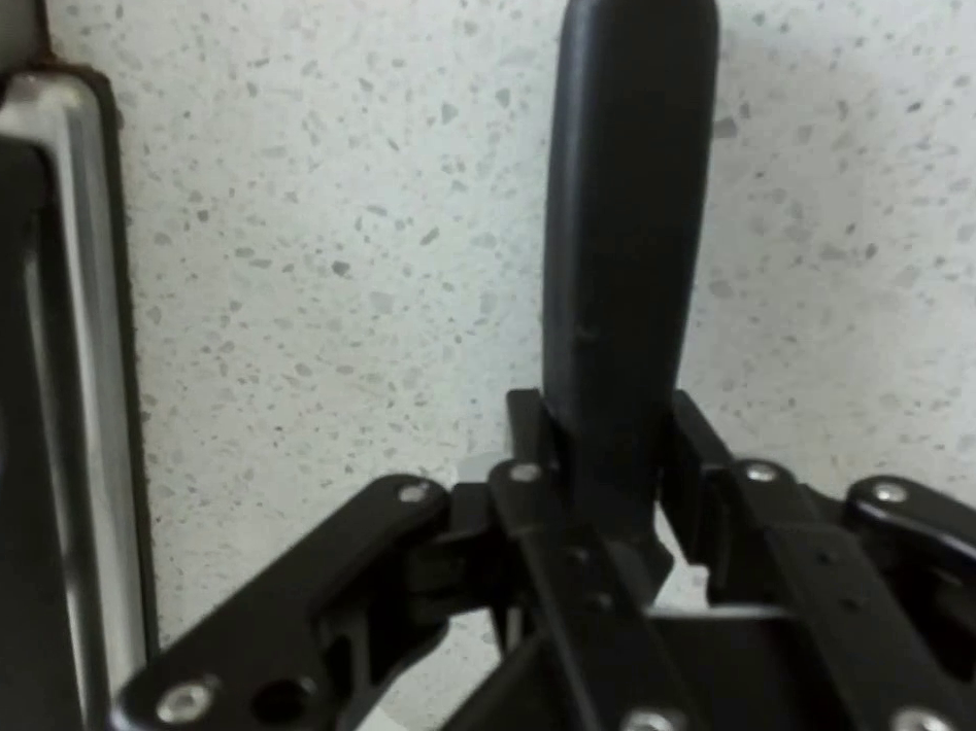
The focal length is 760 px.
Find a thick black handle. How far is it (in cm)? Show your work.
Pixel: (636, 78)
Edge pixels: (546, 247), (694, 260)
Apparent span = √((694 - 546)² + (260 - 247)²) = 149 px
Actual span ≈ 2.7 cm
Depth = focal length × actual span / apparent span = 760 × 2.7 / 149 = 13.8 cm
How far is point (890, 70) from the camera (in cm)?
14.8
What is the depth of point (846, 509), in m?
0.124
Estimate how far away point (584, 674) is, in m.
0.075
